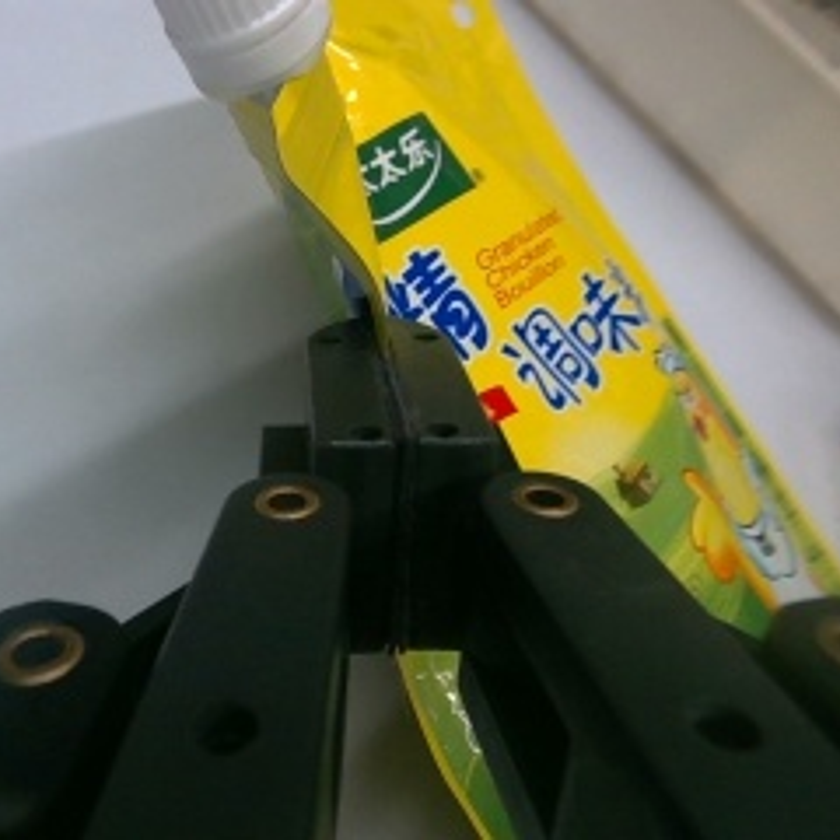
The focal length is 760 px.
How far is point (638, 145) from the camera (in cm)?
26.0
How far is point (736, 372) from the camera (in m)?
0.223
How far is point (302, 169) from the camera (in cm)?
11.0
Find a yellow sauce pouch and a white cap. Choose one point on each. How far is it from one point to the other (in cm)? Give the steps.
Yellow sauce pouch: at (421, 169), depth ≈ 13.7 cm
White cap: at (246, 43), depth ≈ 10.3 cm
Difference across the image ≈ 2.9 cm
Depth difference = 13.7 − 10.3 = 3.4 cm
Total distance = √(difference across the image² + depth difference²) = √(2.9² + 3.4²) = 4.5 cm
